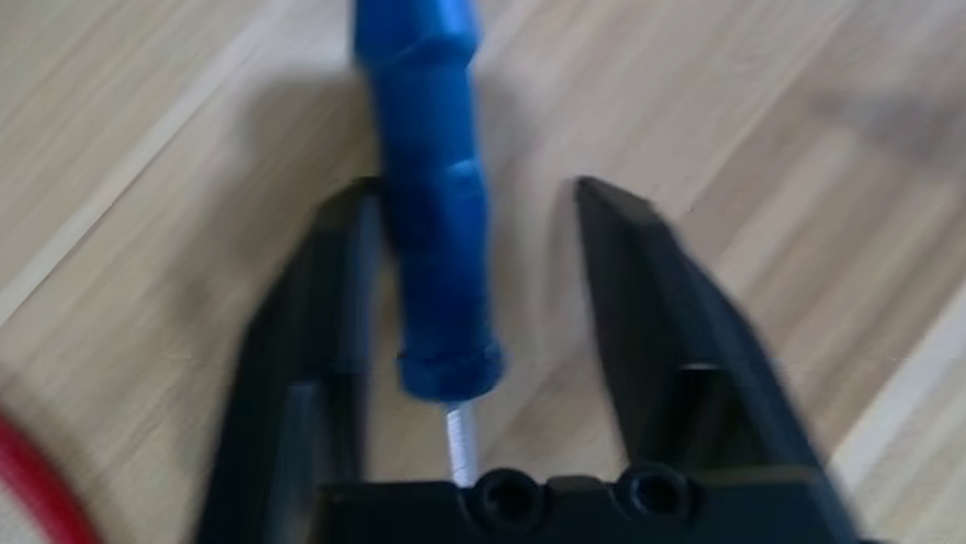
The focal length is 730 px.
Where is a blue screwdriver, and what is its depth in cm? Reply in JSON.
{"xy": [421, 118], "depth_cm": 11.6}
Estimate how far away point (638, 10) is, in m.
0.138
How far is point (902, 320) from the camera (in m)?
0.146
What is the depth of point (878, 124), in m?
0.144
